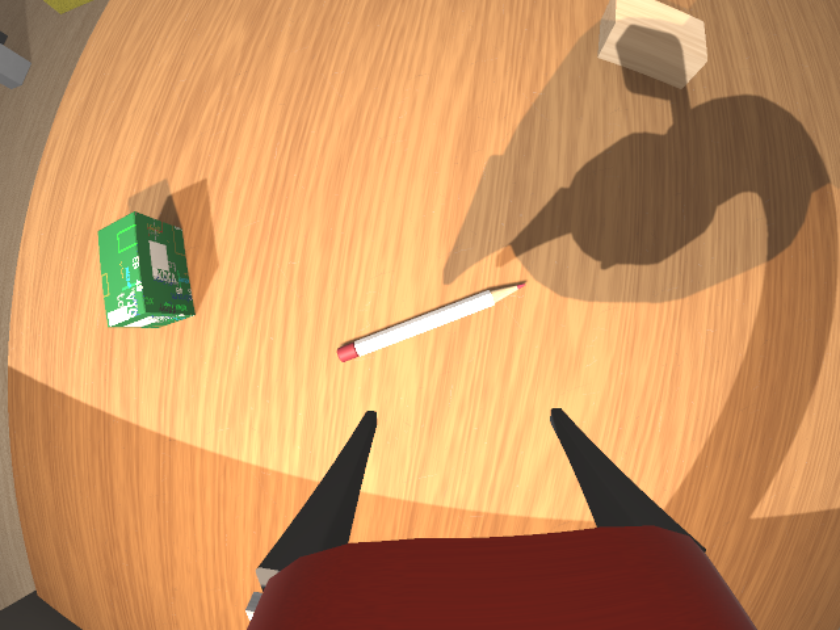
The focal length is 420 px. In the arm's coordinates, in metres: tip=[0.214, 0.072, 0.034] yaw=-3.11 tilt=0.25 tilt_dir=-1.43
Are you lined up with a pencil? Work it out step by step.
Pencil: at (424, 323)
Where the gripper would land: (457, 378)
Offset right in the picture ≈ -0.022 m
Offset up in the picture ≈ 0.037 m
Picture right, in the arm's axes = (cos(yaw), sin(yaw)) = (cos(-3.11), sin(-3.11)) = (-1.000, -0.032)
Picture up, in the arm's axes = (-sin(yaw), cos(yaw)) = (0.032, -1.000)
Move = offset right · picture right + offset up · picture up = -0.022 · (-1.000, -0.032) + 0.037 · (0.032, -1.000) = (0.023, -0.036) m
Goal = tip + move = (0.214, 0.072) + (0.023, -0.036) = (0.237, 0.036) m
Length of the move = √(0.023² + (-0.036)²) = 0.043 m
Lined up (within 0.02 m)? 0.043 ≥ 0.02, so no
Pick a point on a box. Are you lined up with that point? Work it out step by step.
Box: at (143, 273)
Where the gripper would land: (457, 378)
Offset right in the picture ≈ -0.204 m
Offset up in the picture ≈ 0.070 m
Picture right, in the arm's axes = (cos(yaw), sin(yaw)) = (cos(-3.11), sin(-3.11)) = (-1.000, -0.032)
Picture up, in the arm's axes = (-sin(yaw), cos(yaw)) = (0.032, -1.000)
Move = offset right · picture right + offset up · picture up = -0.204 · (-1.000, -0.032) + 0.070 · (0.032, -1.000) = (0.206, -0.063) m
Goal = tip + move = (0.214, 0.072) + (0.206, -0.063) = (0.420, 0.009) m
Length of the move = √(0.206² + (-0.063)²) = 0.215 m
Lined up (within 0.02 m)? 0.215 ≥ 0.02, so no
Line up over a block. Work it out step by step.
Block: at (652, 40)
Where the gripper would land: (457, 378)
Offset right in the picture ≈ 0.153 m
Offset up in the picture ≈ 0.241 m
Picture right, in the arm's axes = (cos(yaw), sin(yaw)) = (cos(-3.11), sin(-3.11)) = (-1.000, -0.032)
Picture up, in the arm's axes = (-sin(yaw), cos(yaw)) = (0.032, -1.000)
Move = offset right · picture right + offset up · picture up = 0.153 · (-1.000, -0.032) + 0.241 · (0.032, -1.000) = (-0.145, -0.246) m
Goal = tip + move = (0.214, 0.072) + (-0.145, -0.246) = (0.069, -0.174) m
Length of the move = √((-0.145)² + (-0.246)²) = 0.286 m
Lined up before the move (within 0.02 m)? 0.286 ≥ 0.02, so no
